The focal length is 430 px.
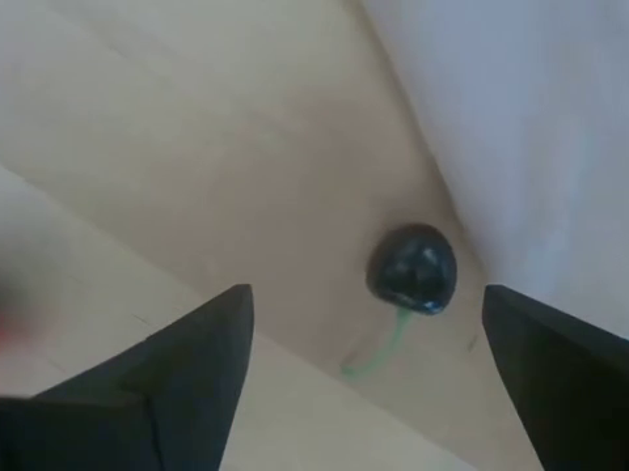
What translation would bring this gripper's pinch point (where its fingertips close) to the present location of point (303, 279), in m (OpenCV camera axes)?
(-0.021, -0.005, 0.024)

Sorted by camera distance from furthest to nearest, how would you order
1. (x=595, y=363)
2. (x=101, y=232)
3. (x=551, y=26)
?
(x=101, y=232) > (x=551, y=26) > (x=595, y=363)

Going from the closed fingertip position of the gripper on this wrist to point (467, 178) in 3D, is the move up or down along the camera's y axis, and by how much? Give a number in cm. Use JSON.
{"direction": "up", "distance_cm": 3.5}

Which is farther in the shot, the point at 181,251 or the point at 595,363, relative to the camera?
the point at 181,251

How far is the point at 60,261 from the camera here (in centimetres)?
13.3

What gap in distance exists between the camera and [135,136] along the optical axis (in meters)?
0.125

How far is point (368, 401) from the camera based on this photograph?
139 millimetres

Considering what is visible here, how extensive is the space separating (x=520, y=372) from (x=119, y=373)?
0.248ft

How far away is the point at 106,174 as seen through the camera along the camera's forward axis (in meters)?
0.128

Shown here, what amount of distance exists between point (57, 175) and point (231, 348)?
8.1cm

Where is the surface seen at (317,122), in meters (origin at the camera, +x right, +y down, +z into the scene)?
(0.001, -0.032, 0.123)

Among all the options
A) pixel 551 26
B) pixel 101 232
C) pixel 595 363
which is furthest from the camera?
pixel 101 232

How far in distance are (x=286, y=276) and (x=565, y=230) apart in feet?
0.280

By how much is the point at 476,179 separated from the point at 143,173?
0.097m

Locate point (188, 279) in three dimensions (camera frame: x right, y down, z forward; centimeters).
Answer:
(-3.8, 1.3, 13.3)

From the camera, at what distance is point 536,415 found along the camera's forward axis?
8.2 cm

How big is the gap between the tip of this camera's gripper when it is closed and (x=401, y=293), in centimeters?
1.7

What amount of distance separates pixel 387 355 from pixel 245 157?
0.247 ft

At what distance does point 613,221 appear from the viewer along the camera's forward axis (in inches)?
4.81

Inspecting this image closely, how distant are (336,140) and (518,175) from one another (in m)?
0.054

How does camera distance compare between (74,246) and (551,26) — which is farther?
(74,246)

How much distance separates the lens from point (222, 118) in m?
0.124

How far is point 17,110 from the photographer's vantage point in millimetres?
125

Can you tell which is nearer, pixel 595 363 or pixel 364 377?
pixel 595 363

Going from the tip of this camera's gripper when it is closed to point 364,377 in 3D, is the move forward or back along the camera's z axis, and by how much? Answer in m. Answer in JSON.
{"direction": "forward", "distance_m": 0.029}

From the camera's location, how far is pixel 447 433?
0.139 metres

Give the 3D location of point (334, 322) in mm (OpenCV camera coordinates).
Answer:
(7, 27, 134)
